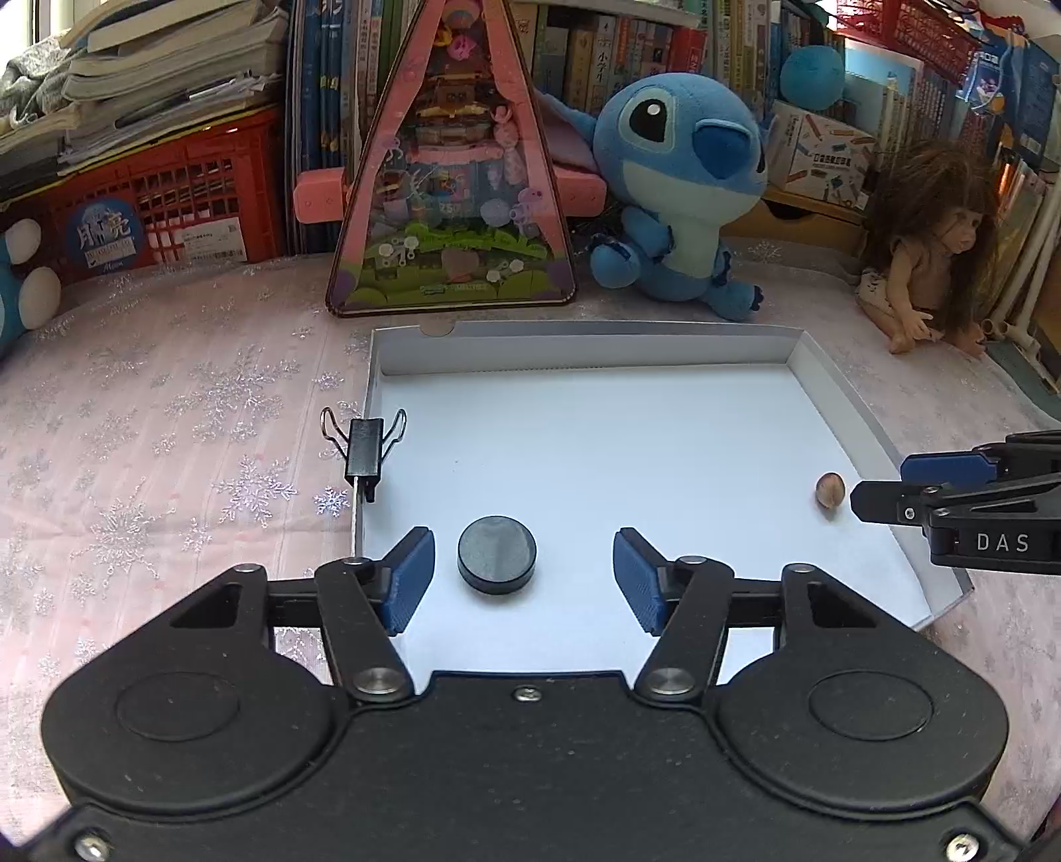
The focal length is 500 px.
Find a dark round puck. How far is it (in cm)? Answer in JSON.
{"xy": [496, 554], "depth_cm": 19.9}
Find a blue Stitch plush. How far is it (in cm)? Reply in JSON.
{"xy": [682, 185], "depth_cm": 30.7}
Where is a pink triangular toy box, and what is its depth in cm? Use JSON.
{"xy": [457, 185], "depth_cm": 30.1}
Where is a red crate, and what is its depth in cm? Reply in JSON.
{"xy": [166, 199], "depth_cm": 30.9}
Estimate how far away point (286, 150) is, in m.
0.329
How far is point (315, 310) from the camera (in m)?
0.327
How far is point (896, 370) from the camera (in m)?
0.369
